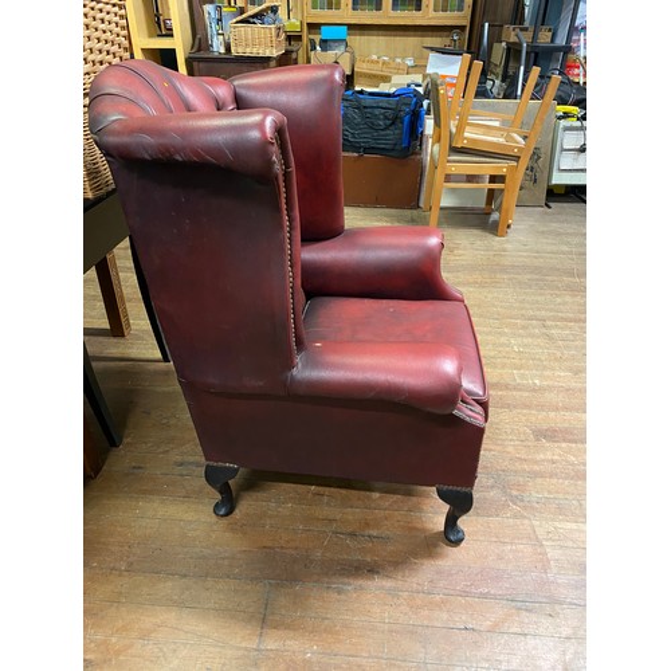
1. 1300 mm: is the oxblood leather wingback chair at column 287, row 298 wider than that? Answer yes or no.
no
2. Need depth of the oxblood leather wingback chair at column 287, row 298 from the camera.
156.9 cm
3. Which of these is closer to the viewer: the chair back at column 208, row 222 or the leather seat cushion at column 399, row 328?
the chair back
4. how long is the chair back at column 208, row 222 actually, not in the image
75.3 cm
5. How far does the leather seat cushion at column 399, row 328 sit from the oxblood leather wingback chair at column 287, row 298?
43.0 cm
